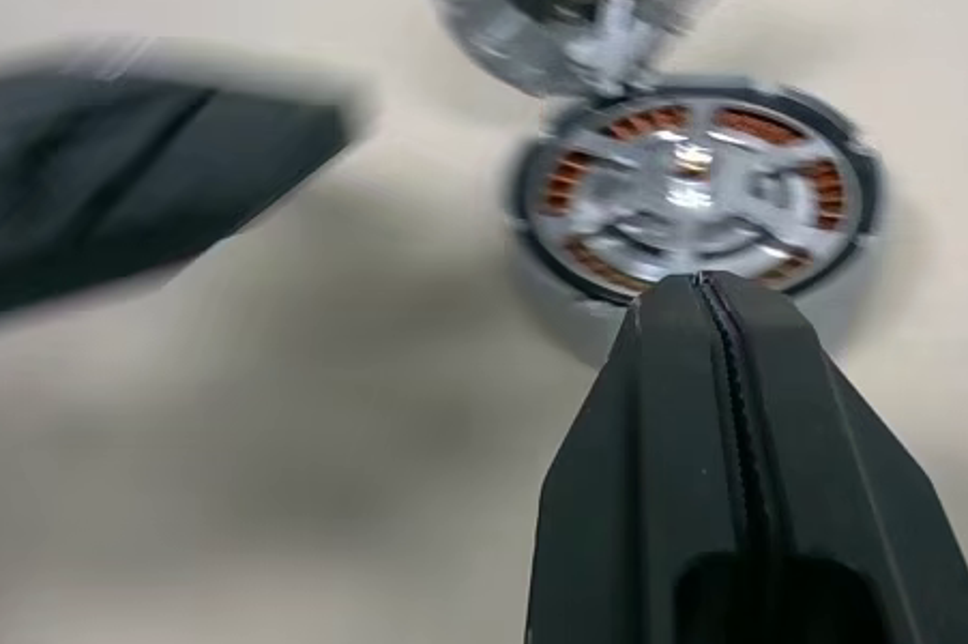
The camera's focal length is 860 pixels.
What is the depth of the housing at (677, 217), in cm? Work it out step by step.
True span: about 8.6 cm
Edge pixels: (513, 228), (881, 205)
Span in the image = sqrt((881 - 513)^2 + (228 - 205)^2) = 369 px
Depth = focal length * true span / span in the image = 860 * 8.6 / 369 = 20.0 cm
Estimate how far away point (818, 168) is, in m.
0.208
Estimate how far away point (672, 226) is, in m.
0.203
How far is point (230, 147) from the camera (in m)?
0.120
